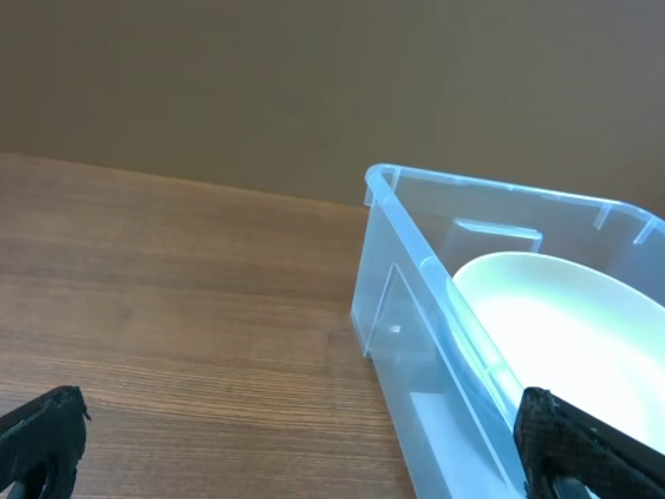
1. Test item: indicate whether the container at (448,219) is located left or right of the gripper.
Right!
2. How much further along its pointing direction must the tool tip go to reach the level of the container at (448,219)? Measure in centimeters. Roughly is fine.
Still 30 centimeters.
